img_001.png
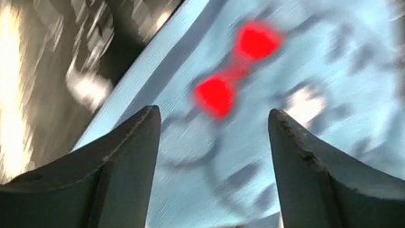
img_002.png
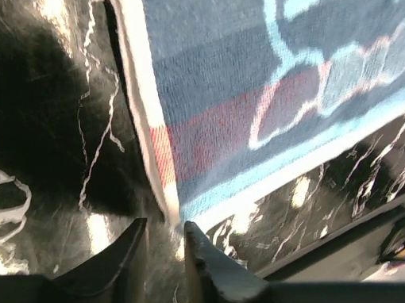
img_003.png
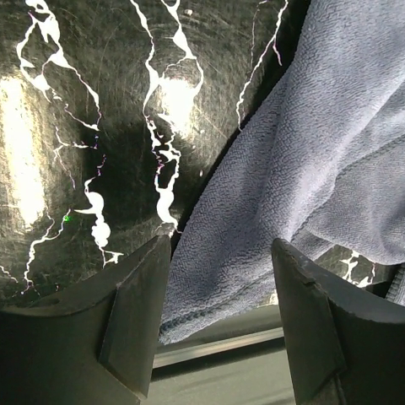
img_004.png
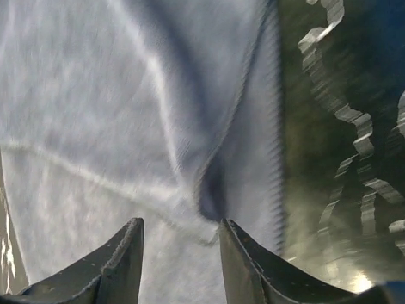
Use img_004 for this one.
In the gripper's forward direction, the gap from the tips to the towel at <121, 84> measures 13.1 centimetres.
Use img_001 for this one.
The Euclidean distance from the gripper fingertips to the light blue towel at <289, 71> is 9.6 centimetres.
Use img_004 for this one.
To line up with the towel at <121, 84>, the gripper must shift left.
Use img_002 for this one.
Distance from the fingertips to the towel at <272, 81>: 8.6 centimetres.
